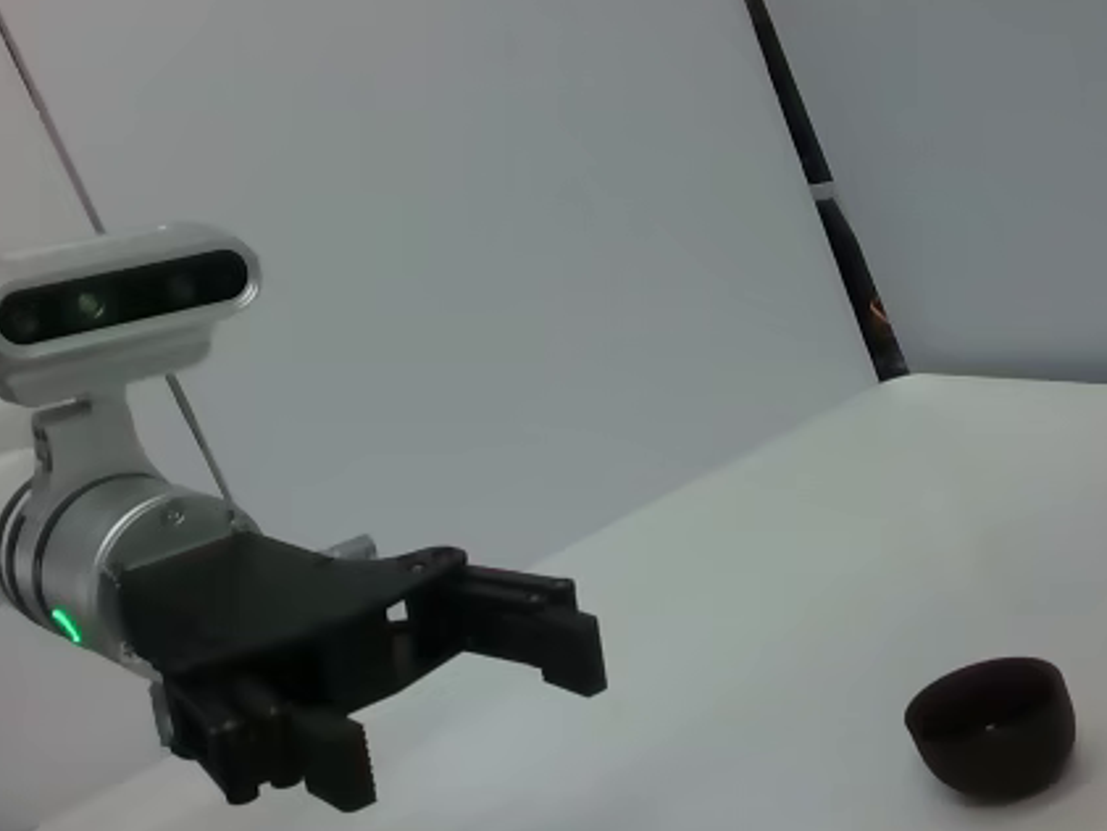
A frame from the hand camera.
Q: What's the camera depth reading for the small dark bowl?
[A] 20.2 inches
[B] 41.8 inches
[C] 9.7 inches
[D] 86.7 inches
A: [A]
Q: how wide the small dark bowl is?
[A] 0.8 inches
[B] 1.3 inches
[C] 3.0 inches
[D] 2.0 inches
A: [D]
